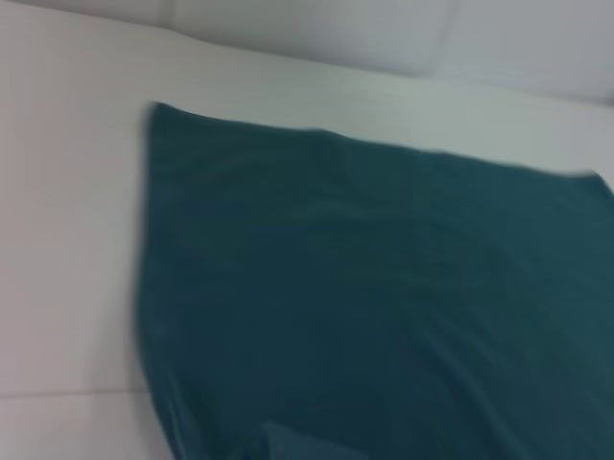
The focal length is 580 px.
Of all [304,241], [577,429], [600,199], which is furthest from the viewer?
[600,199]

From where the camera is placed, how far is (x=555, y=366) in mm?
402

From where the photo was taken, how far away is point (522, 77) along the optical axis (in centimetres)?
92.1

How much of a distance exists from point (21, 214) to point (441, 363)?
0.29 m

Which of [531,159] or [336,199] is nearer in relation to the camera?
[336,199]

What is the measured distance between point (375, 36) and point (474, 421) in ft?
2.02

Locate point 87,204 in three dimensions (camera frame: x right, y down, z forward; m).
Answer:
(-0.154, -0.021, 0.424)

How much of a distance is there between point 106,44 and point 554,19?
0.63 meters

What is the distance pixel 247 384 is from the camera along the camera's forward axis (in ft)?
1.06

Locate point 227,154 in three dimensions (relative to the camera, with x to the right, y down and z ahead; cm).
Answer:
(-6.6, -7.2, 52.9)

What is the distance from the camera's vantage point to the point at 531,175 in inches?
26.16

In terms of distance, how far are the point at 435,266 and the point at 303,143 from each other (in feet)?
0.65

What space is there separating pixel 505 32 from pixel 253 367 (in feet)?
2.38

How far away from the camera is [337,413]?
1.059ft

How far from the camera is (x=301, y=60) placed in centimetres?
79.7

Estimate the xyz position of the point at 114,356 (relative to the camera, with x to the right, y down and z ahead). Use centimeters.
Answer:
(-10.1, 6.7, 32.0)

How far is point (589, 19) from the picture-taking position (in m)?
0.88

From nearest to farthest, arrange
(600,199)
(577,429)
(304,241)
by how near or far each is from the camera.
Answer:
1. (577,429)
2. (304,241)
3. (600,199)

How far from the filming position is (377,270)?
44.3 centimetres

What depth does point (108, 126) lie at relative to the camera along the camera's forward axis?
20.60 inches

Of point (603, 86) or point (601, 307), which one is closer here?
point (601, 307)

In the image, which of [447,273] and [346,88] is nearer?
[447,273]

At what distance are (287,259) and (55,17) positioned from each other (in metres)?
0.47
